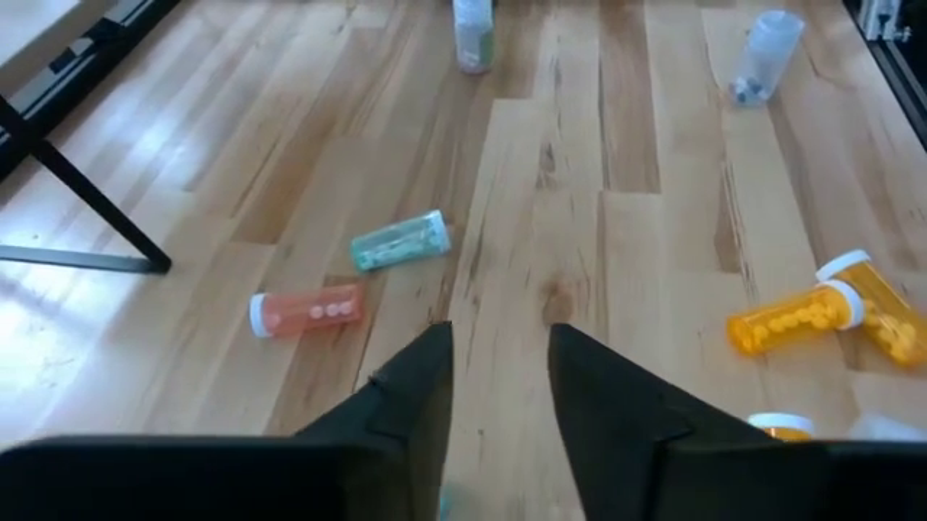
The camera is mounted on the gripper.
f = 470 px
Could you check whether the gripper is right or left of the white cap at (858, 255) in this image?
left

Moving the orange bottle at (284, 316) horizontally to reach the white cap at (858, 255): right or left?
right

